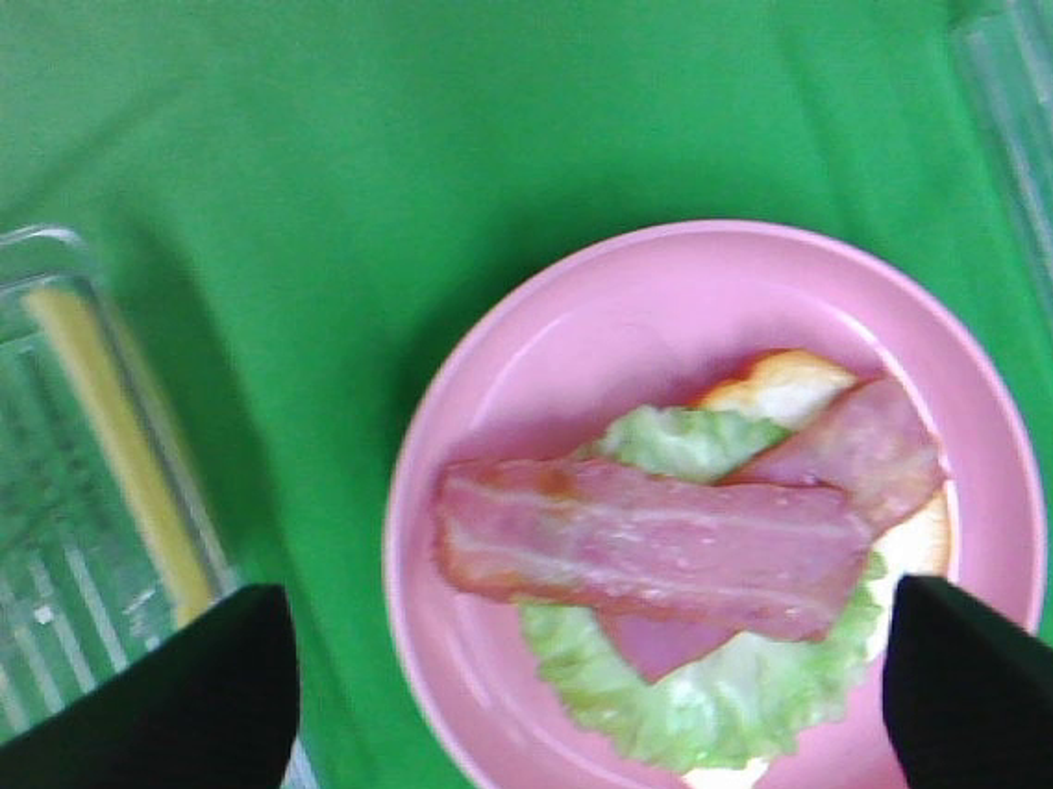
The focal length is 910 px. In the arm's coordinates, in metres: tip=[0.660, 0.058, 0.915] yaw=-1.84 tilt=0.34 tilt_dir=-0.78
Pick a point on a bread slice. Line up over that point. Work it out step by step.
Bread slice: pixel (787, 388)
Where the gripper would land: (487, 472)
Error right in the image ≈ 0.094 m
Error up in the image ≈ 0.027 m
Image right, in the arm's axes = (cos(yaw), sin(yaw)) = (cos(-1.84), sin(-1.84)) = (-0.266, -0.964)
Image up, in the arm's axes = (-sin(yaw), cos(yaw)) = (0.964, -0.266)
Move = error right · image right + error up · image up = 0.094 · (-0.266, -0.964) + 0.027 · (0.964, -0.266) = (0.001, -0.098) m
New position = tip + move = (0.660, 0.058) + (0.001, -0.098) = (0.661, -0.040) m
Distance to move = √(0.001² + (-0.098)²) = 0.098 m
Lined up to begin with (within 0.02 m)? 0.098 ≥ 0.02, so no
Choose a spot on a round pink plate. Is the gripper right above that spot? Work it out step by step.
Round pink plate: pixel (648, 315)
Where the gripper would land: (487, 472)
Error right in the image ≈ 0.053 m
Error up in the image ≈ 0.049 m
Image right, in the arm's axes = (cos(yaw), sin(yaw)) = (cos(-1.84), sin(-1.84)) = (-0.266, -0.964)
Image up, in the arm's axes = (-sin(yaw), cos(yaw)) = (0.964, -0.266)
Move = error right · image right + error up · image up = 0.053 · (-0.266, -0.964) + 0.049 · (0.964, -0.266) = (0.033, -0.064) m
New position = tip + move = (0.660, 0.058) + (0.033, -0.064) = (0.693, -0.006) m
Distance to move = √(0.033² + (-0.064)²) = 0.072 m
Lined up (within 0.02 m)? 0.072 ≥ 0.02, so no
